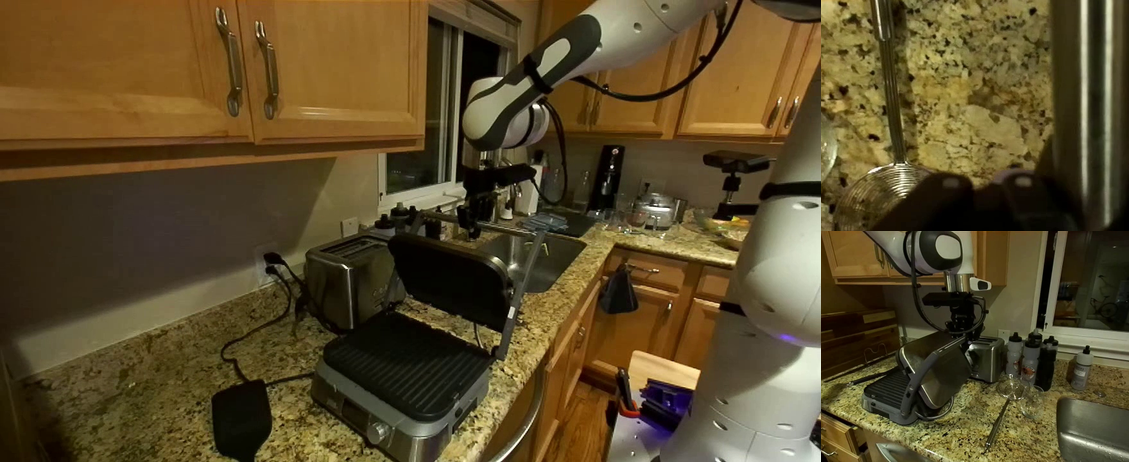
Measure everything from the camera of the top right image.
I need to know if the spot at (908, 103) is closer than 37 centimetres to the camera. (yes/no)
No.
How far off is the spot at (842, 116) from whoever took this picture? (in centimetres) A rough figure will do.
47 centimetres.
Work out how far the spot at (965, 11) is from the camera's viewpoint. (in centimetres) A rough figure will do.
42 centimetres.
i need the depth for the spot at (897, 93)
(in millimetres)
436 millimetres.
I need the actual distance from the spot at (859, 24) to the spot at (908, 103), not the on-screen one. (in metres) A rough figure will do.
0.09 metres.
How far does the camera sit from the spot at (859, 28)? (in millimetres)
434 millimetres.
